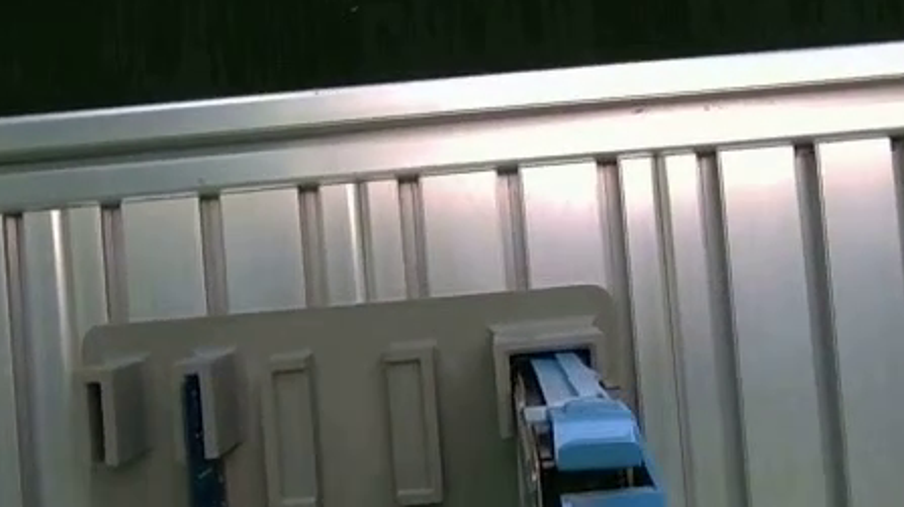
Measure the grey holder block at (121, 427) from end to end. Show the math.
Actual size ≈ 3.8 cm
Opposite edges: (110, 361), (128, 463)
Apparent size = √((128 − 110)² + (463 − 361)²) = 104 px
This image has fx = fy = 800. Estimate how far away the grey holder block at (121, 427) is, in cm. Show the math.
Depth = focal length × actual size ÷ apparent size = 800 × 3.8 ÷ 104 = 29.2 cm
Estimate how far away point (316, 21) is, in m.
1.110
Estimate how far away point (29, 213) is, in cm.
31.3
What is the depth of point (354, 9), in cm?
111.1
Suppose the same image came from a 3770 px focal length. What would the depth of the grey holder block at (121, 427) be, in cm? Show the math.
Depth = focal length × actual size ÷ apparent size = 3770 × 3.8 ÷ 104 = 137.8 cm
